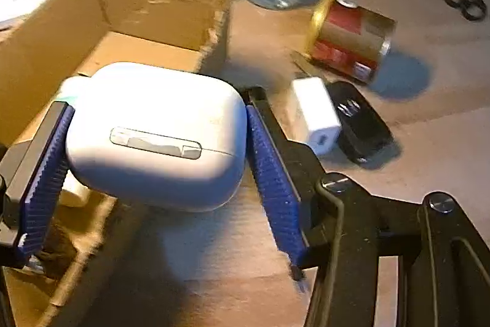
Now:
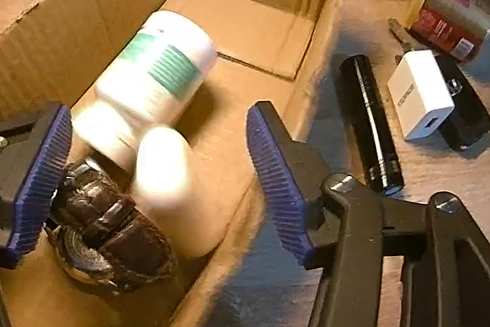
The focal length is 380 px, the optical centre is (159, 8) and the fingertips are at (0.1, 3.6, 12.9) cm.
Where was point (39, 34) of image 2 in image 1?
out of view
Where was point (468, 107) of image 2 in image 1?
[365, 124]
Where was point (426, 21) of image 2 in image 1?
[322, 51]
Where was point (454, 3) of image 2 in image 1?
[345, 32]
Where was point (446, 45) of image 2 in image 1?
[347, 70]
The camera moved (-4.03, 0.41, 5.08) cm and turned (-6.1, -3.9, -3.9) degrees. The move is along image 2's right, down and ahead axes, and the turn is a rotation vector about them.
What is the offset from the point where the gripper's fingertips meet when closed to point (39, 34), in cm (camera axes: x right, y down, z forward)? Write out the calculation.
Same point in image 1: out of view, so can't triangulate
Depth ~ 18.4 cm
Right of the camera ~ -6.0 cm
Down from the camera ~ 1.3 cm
Offset = (right, down, depth) - fingertips = (-6.0, 1.3, 18.4) - (0.1, 3.6, 12.9) = (-6.1, -2.3, 5.5) cm
Is that point where the fingertips would close? no
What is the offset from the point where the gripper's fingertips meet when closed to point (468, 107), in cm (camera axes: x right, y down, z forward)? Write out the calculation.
Same point in image 1: (365, 124)
Lens distortion: too large to triangulate
Depth ~ 17.0 cm
Right of the camera ~ 19.1 cm
Down from the camera ~ 6.1 cm
Offset = (right, down, depth) - fingertips = (19.1, 6.1, 17.0) - (0.1, 3.6, 12.9) = (19.0, 2.5, 4.1) cm
Is that point where the fingertips would close? no
